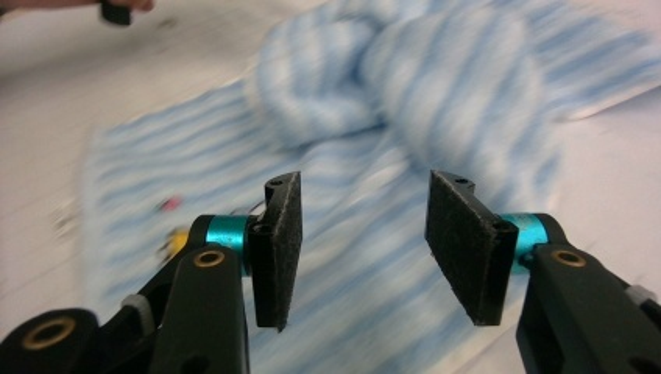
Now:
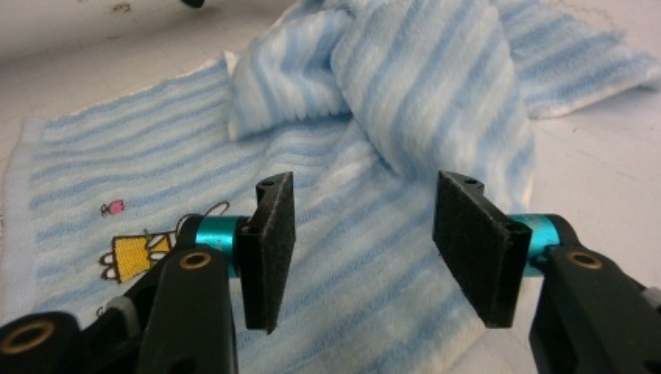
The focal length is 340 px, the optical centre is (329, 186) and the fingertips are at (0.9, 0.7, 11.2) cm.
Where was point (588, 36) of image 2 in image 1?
[613, 38]
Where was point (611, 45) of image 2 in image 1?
[637, 46]
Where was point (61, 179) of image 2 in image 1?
[123, 179]
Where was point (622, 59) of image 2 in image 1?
[648, 59]
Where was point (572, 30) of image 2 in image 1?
[598, 31]
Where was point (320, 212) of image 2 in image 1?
[354, 212]
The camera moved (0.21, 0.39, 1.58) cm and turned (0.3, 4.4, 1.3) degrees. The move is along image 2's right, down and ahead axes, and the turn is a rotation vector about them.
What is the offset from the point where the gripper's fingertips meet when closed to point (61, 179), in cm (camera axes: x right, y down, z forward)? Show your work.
Same point in image 1: (123, 179)
Lens distortion: small, but the point shifts too little to triangulate reliably
Estimated depth ≈ 18.3 cm
Right of the camera ≈ -14.6 cm
Down from the camera ≈ -0.4 cm
From the fingertips = (right, down, depth) - fingertips = (-14.6, -0.4, 18.3) - (0.9, 0.7, 11.2) = (-15.5, -1.1, 7.1) cm
Would the fingertips close on that exact spot? no
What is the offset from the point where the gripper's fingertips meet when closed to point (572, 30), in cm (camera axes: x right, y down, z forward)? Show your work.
Same point in image 1: (598, 31)
Lens distortion: small, but the point shifts too little to triangulate reliably
Estimated depth ≈ 21.6 cm
Right of the camera ≈ 15.6 cm
Down from the camera ≈ -10.0 cm
From the fingertips = (right, down, depth) - fingertips = (15.6, -10.0, 21.6) - (0.9, 0.7, 11.2) = (14.7, -10.7, 10.4) cm
Would the fingertips close on that exact spot? no
